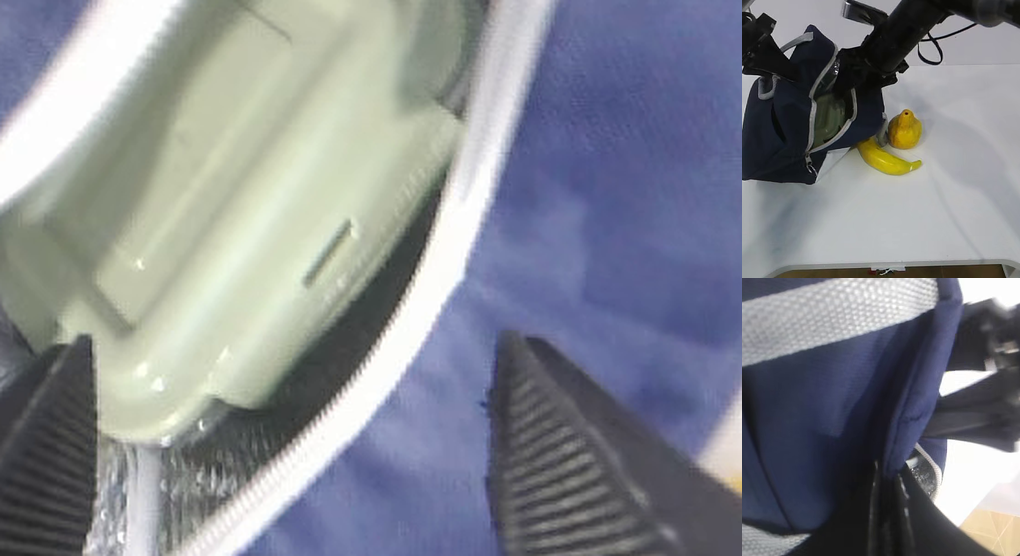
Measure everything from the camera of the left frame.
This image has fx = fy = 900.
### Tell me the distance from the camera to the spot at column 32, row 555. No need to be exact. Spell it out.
ninety-four millimetres

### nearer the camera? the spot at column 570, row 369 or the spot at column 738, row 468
the spot at column 570, row 369

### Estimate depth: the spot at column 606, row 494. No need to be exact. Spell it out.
eighty-seven millimetres

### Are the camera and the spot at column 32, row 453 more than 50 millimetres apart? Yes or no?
yes

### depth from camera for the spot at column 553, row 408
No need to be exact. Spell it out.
one hundred millimetres

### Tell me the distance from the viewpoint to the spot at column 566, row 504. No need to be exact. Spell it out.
ninety-seven millimetres

